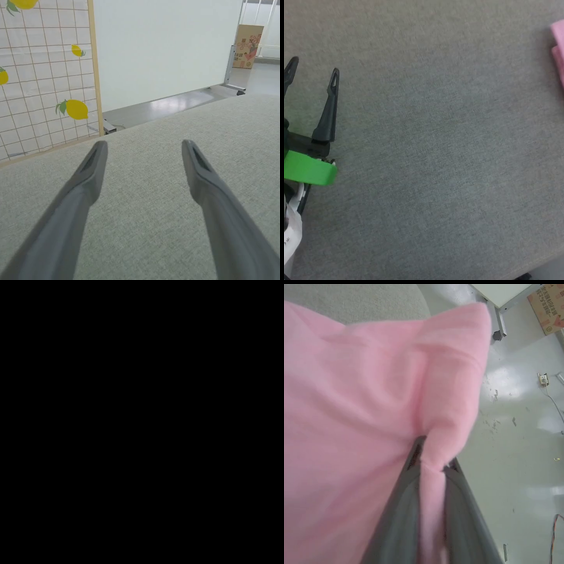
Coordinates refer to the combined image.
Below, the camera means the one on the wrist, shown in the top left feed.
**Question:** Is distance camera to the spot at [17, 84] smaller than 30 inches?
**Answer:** yes

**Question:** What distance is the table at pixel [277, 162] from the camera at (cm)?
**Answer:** 21.8 centimeters

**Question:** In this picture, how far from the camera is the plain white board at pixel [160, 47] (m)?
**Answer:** 1.027 meters

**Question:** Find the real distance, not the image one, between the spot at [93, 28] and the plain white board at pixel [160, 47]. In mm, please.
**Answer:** 502 millimeters

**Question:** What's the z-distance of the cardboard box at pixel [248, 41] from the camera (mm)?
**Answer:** 2136 millimeters

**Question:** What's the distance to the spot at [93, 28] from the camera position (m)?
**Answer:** 0.625 meters

